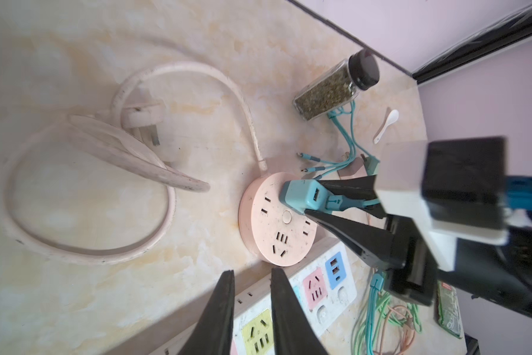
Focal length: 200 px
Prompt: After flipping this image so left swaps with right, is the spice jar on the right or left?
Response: left

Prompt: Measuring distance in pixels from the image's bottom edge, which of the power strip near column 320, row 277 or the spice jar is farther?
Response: the spice jar

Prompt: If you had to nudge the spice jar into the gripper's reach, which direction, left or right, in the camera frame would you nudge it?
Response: left

